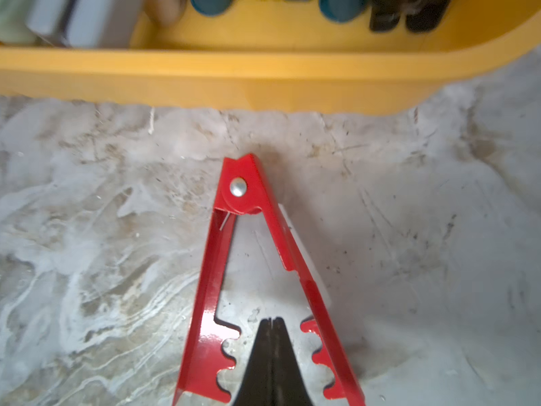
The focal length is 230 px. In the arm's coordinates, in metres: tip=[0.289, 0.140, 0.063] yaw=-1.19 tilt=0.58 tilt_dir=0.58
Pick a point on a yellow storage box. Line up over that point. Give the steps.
Yellow storage box: pixel (267, 57)
Going straight down, the gripper lands at: (284, 294)
Error right in the image ≈ 0.001 m
Error up in the image ≈ 0.096 m
Image right, in the arm's axes = (cos(yaw), sin(yaw)) = (cos(-1.19), sin(-1.19)) = (0.372, -0.928)
Image up, in the arm's axes = (-sin(yaw), cos(yaw)) = (0.928, 0.372)
Move = error right × image right + error up × image up = 0.001 × (0.372, -0.928) + 0.096 × (0.928, 0.372) = (0.089, 0.035) m
Goal = tip + move = (0.289, 0.140) + (0.089, 0.035) = (0.378, 0.175) m
Distance to move = √(0.089² + 0.035²) = 0.096 m
Lined up before moving (within 0.02 m)? 0.096 ≥ 0.02, so no
